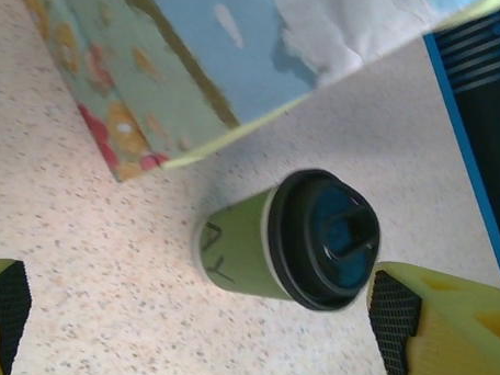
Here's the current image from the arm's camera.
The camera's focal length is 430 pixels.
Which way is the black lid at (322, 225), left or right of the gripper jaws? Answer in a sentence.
To grasp the black lid at (322, 225), the jaws have to slide right.
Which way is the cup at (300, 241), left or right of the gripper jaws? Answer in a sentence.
To grasp the cup at (300, 241), the jaws have to slide right.
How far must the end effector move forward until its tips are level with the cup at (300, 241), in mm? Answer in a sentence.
The axial distance from the jaws to the cup at (300, 241) is 123 mm.
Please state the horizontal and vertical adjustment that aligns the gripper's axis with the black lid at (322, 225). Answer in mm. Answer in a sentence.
To line the gripper up with the black lid at (322, 225) in its own frame, it should move 77 mm right and 98 mm down.
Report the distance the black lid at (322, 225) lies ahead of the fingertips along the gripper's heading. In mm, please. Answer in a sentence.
To be level with the black lid at (322, 225), the gripper must still advance 136 mm.
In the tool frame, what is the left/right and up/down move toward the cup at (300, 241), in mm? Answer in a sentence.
The in-plane displacement from the gripper axis to the cup at (300, 241) amounts to 61 mm right and 100 mm down.
